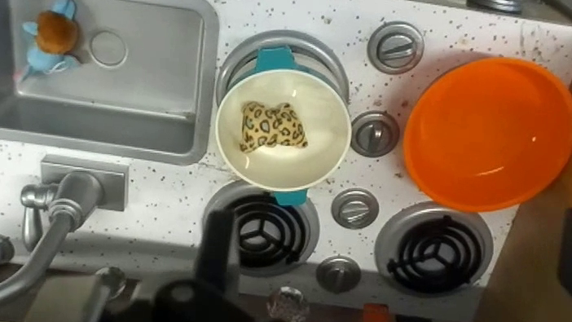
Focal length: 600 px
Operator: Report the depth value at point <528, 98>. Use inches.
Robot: It's roughly 21.3 inches from the lens.
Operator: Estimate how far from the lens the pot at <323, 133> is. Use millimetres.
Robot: Close to 551 millimetres.
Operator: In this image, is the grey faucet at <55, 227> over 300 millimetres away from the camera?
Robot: yes
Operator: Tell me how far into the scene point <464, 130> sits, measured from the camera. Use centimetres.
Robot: Close to 57.5 centimetres.
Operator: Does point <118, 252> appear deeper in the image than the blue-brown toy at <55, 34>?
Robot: yes
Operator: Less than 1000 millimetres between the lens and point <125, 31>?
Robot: yes
